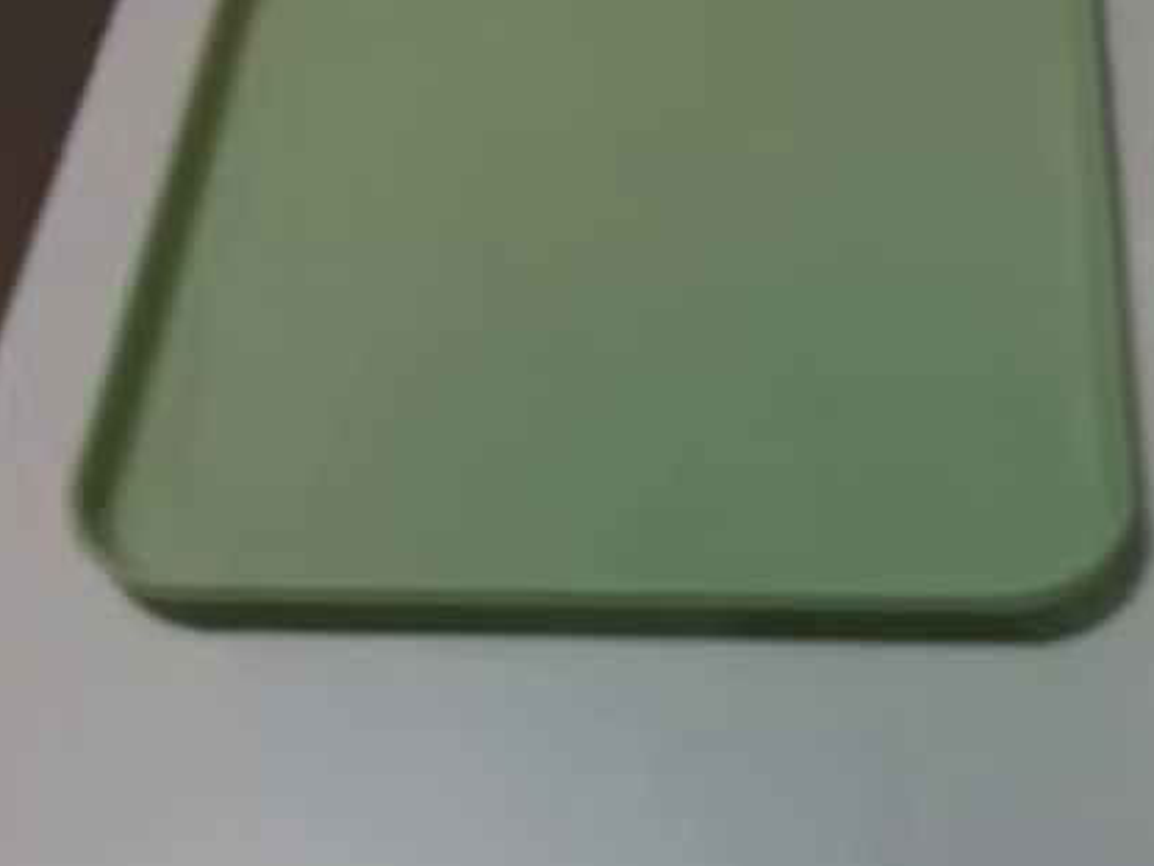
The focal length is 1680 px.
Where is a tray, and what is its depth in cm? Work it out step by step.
Location: (628, 284)
Edges: (128, 306), (1124, 306)
Size in the image = 1124 − 128 = 996 px
Physical size ≈ 25.4 cm
Depth = focal length × physical size ÷ size in the image = 1680 × 25.4 ÷ 996 = 42.8 cm
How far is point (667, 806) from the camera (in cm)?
36.6
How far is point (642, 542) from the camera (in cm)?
39.8
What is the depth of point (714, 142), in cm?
46.2
